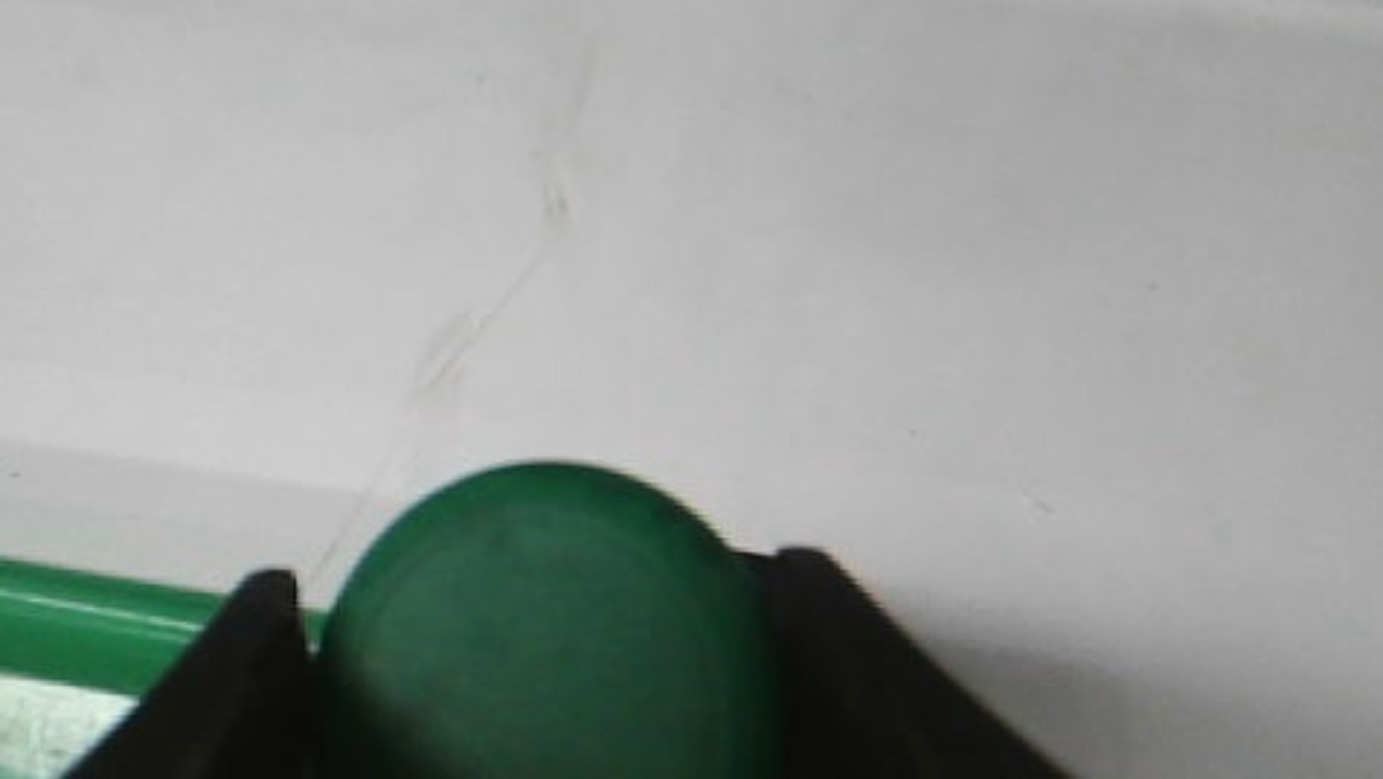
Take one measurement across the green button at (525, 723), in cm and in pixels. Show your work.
True size ≈ 3.2 cm
Edges: (321, 723), (777, 723)
Size in pixels = 777 - 321 = 456 px
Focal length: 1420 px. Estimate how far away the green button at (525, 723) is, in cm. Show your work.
Distance = focal length * true size / size in pixels = 1420 * 3.2 / 456 = 10.0 cm
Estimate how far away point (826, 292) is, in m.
0.282
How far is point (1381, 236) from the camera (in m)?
0.272
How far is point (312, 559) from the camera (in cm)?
27.8
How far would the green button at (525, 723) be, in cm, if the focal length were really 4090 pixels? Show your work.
Distance = focal length * true size / size in pixels = 4090 * 3.2 / 456 = 28.7 cm
